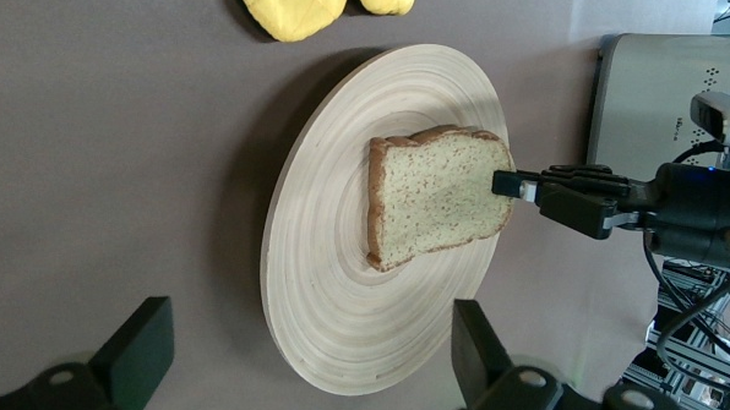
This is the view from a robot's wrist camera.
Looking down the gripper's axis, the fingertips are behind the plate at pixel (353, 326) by 22.7 cm.
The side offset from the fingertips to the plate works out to 2.0 cm right.
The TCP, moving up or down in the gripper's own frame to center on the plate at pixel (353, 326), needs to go 10.9 cm down.
